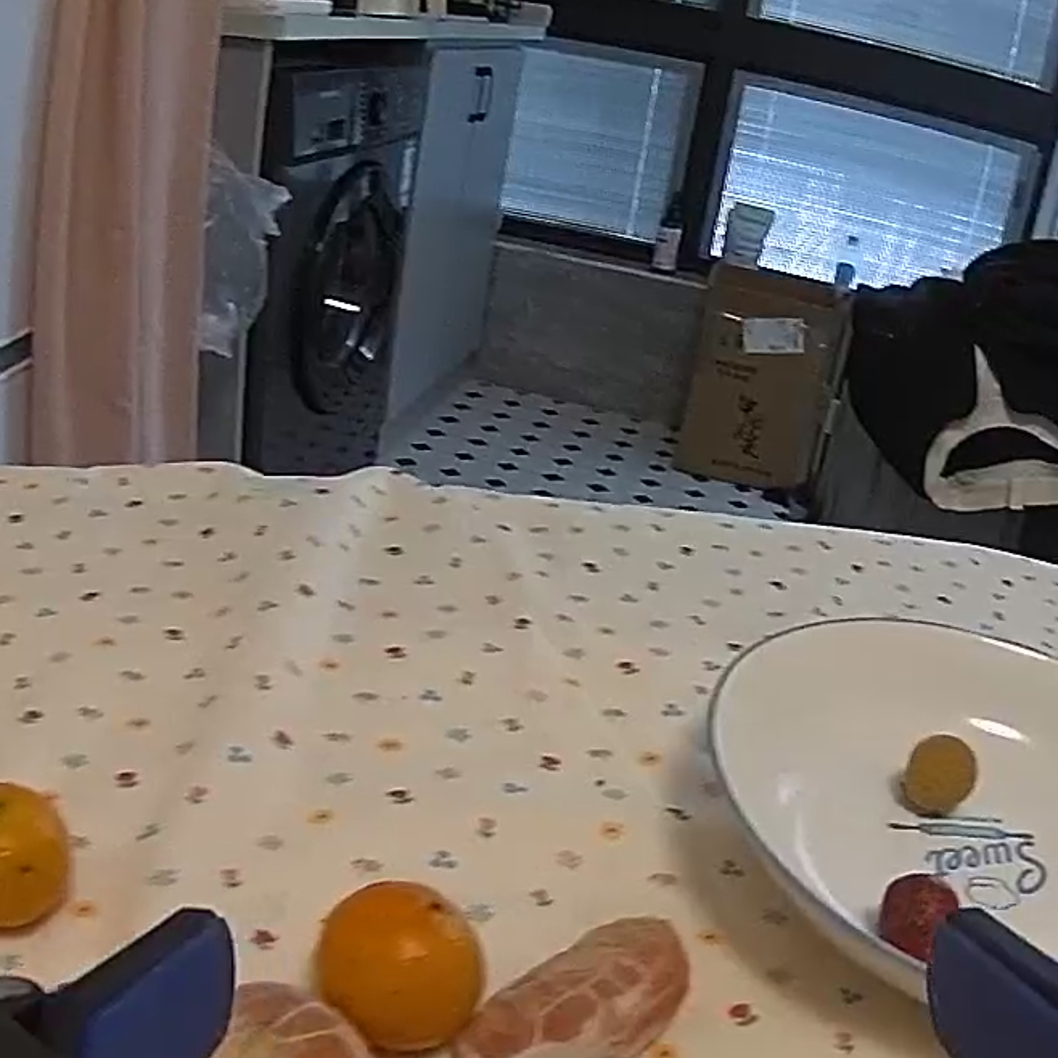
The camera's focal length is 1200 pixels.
Vertical direction of the orange fruit at column 397, row 962 from the yellow-brown round fruit at column 941, row 767 in the frame: down
In the photo, the orange fruit at column 397, row 962 appears, relative to the yellow-brown round fruit at column 941, row 767, more to the left.
toward the orange fruit at column 397, row 962, the camera-relative depth direction for the yellow-brown round fruit at column 941, row 767: closer
